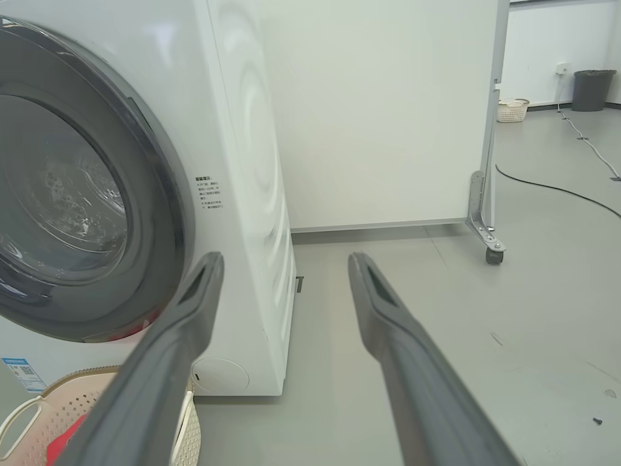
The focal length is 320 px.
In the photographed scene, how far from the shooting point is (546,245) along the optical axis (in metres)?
0.848

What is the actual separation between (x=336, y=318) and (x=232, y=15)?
0.658 metres

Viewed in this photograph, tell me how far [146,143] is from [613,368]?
738 millimetres

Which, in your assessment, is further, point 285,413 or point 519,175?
point 519,175

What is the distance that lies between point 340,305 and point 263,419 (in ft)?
1.179

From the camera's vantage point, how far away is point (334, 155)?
93.4cm

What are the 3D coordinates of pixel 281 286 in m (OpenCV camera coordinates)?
(-0.065, 0.115, 0.680)

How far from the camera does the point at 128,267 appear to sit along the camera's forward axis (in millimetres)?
440

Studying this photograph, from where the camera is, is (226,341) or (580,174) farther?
(580,174)

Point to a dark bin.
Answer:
(592,89)

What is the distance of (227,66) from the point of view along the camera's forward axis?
415mm

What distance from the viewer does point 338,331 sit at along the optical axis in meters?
0.776

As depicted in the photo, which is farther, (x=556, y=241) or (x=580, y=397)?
(x=556, y=241)

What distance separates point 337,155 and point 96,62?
676mm

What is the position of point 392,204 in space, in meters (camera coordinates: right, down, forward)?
(0.233, -0.082, 0.981)

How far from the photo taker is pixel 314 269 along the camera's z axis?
101.5 cm

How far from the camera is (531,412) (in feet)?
1.534

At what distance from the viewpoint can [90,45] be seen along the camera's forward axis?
0.342 meters
